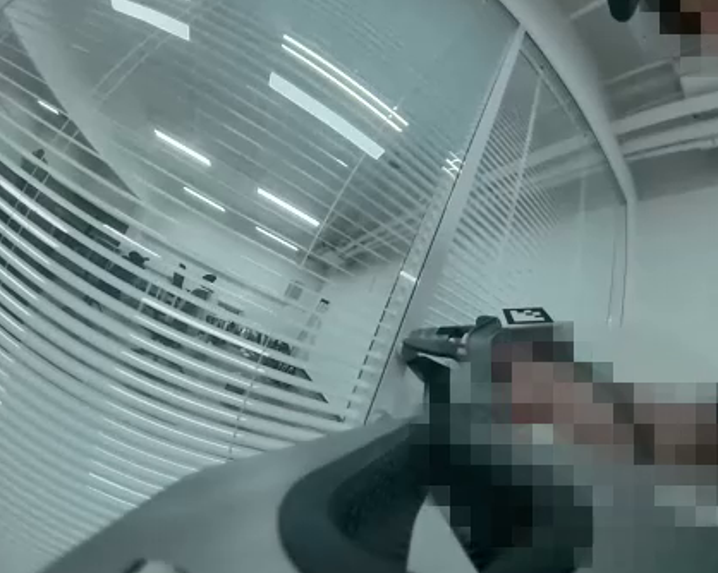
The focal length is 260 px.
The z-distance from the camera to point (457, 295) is 0.431 metres.
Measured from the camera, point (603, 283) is 0.702 metres away.
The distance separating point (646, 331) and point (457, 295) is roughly 1.226 metres.
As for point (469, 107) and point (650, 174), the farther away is point (650, 174).
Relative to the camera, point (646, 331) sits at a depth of 0.739 metres.
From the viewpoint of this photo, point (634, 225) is 0.888 metres away.
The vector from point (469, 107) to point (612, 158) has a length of 1.079 metres.
